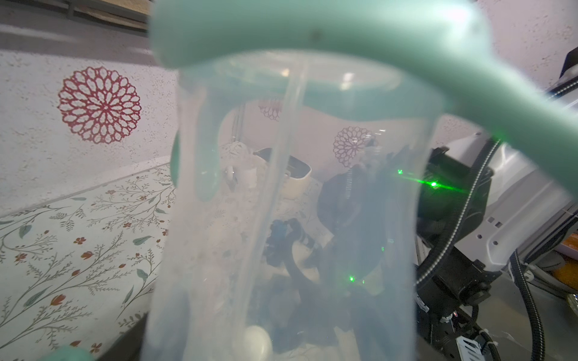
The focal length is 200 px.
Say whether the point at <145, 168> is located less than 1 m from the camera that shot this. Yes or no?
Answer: Yes.
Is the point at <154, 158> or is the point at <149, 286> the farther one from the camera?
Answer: point at <154, 158>
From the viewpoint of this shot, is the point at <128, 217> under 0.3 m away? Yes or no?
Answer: No.
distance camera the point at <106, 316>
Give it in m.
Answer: 0.291
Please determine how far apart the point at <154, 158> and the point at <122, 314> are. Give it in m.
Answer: 0.455
